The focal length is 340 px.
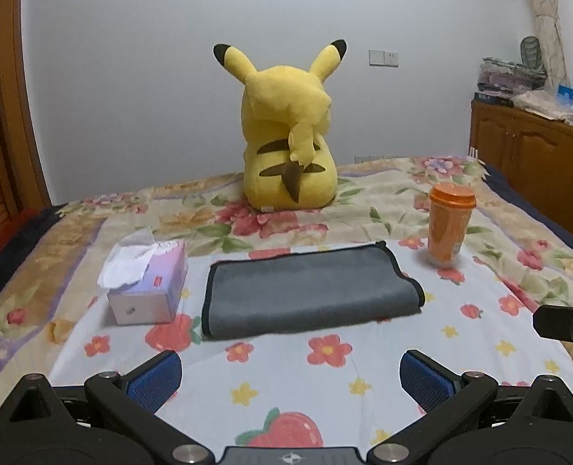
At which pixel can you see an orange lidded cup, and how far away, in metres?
(450, 224), 0.504 metres

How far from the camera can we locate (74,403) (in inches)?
3.09

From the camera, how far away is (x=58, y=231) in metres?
0.739

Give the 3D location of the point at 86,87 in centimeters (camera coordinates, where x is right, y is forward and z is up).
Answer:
(-106.3, 148.4, 81.7)

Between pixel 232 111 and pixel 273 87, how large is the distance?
3.436ft

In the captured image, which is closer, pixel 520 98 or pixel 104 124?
pixel 520 98

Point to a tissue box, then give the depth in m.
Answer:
(148, 285), 0.431 m

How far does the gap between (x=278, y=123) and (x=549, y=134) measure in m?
1.307

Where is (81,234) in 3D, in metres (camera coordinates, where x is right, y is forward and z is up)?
(-0.508, 0.737, 0.009)

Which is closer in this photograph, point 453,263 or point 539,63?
point 453,263

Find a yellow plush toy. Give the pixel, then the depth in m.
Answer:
(286, 132), 0.771 m

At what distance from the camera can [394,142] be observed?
185.1 cm

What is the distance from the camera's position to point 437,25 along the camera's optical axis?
5.068 feet

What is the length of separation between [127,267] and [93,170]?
5.124ft

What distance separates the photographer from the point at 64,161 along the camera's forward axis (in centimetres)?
163.2

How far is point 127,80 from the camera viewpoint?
1.518 meters

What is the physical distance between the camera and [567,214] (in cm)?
113.5

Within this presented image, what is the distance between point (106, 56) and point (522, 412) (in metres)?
1.969

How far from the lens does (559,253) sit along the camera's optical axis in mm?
593

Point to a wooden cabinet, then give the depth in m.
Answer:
[564,173], 1.119 m

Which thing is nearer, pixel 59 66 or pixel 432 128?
pixel 59 66

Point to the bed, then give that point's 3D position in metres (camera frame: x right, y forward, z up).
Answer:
(16, 256), at (-0.632, 0.611, -0.031)
